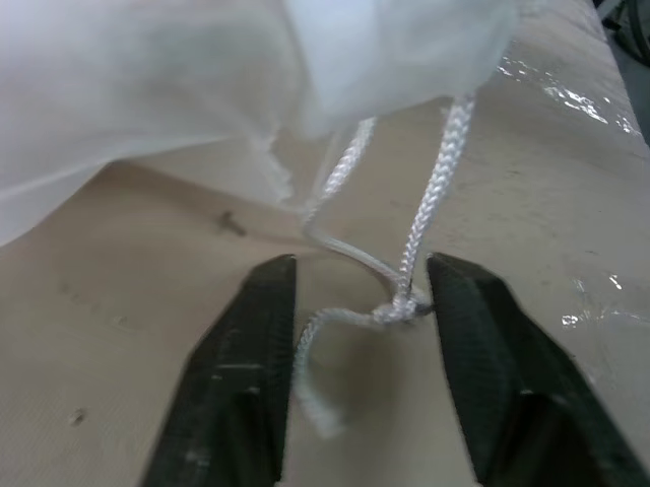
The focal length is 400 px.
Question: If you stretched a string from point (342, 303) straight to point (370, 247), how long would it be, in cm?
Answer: 2

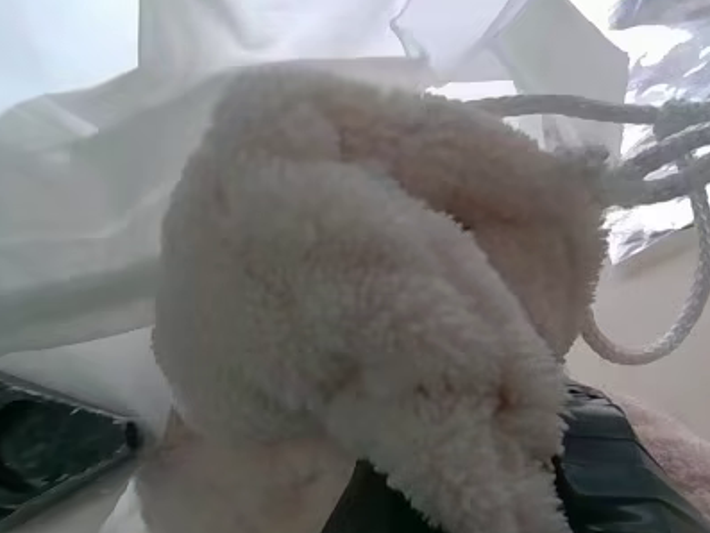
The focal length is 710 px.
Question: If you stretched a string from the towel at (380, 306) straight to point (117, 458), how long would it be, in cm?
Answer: 7

